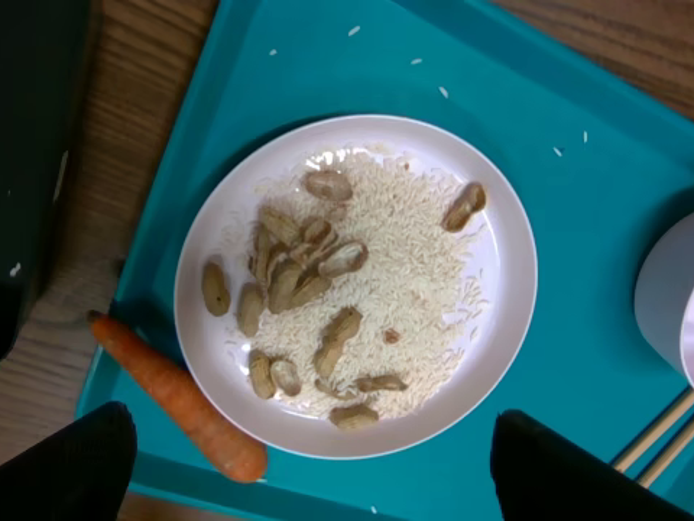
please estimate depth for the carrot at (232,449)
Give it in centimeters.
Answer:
The carrot at (232,449) is at a depth of 24.5 centimeters.
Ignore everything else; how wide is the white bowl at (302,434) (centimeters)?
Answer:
For the white bowl at (302,434), the width is 18.4 centimeters.
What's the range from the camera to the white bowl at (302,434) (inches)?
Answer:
In this image, the depth of the white bowl at (302,434) is roughly 10.4 inches.
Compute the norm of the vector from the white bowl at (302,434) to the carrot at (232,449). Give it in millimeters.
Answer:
The white bowl at (302,434) and the carrot at (232,449) are 41 millimeters apart.
